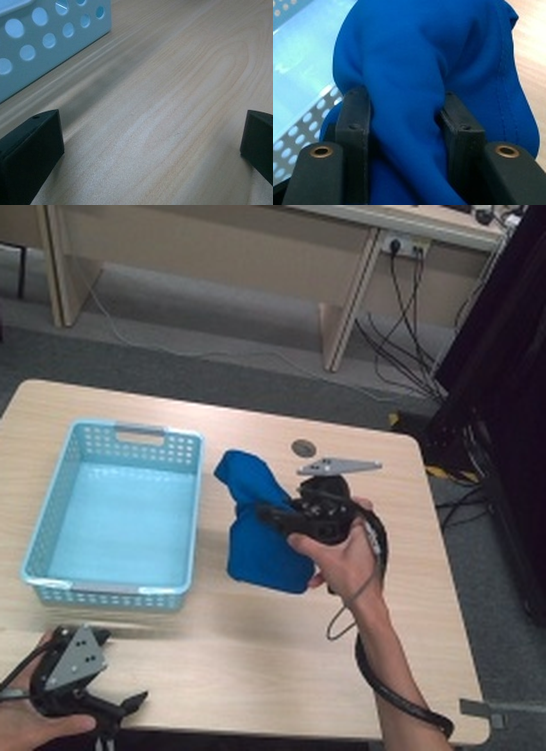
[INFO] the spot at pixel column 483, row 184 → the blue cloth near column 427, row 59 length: 0.039 meters
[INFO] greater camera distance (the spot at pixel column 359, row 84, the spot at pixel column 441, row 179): the spot at pixel column 359, row 84
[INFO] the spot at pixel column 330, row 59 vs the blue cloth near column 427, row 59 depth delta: 0.243 meters
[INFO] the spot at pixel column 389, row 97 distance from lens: 0.079 meters
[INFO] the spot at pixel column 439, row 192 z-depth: 0.070 meters
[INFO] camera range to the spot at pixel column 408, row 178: 0.073 meters
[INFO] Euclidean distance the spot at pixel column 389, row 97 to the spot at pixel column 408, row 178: 0.023 meters
